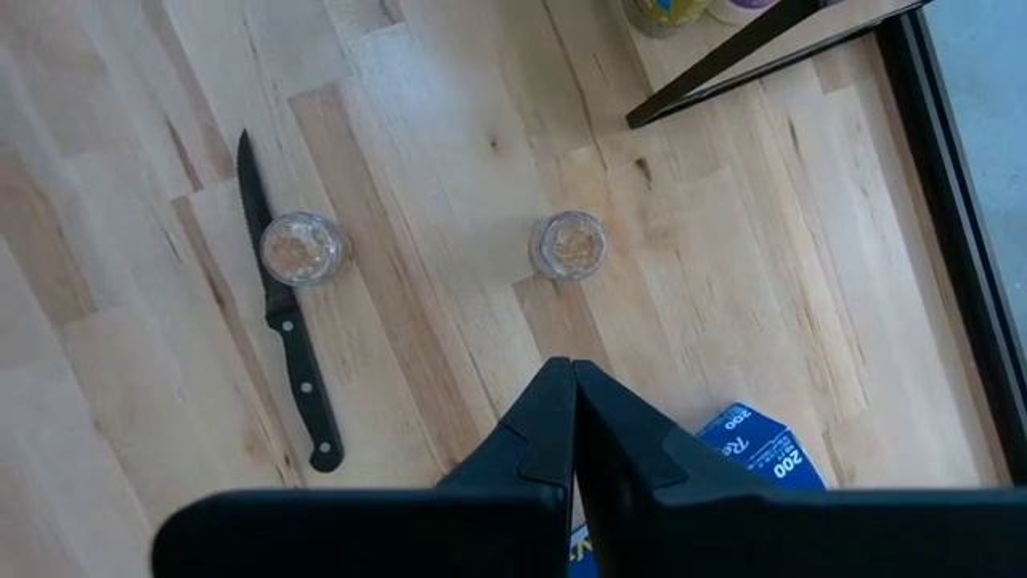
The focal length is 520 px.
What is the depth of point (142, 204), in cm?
30.8
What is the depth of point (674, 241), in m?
0.36
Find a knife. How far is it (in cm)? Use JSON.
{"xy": [283, 315], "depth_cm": 31.7}
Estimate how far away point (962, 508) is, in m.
0.03
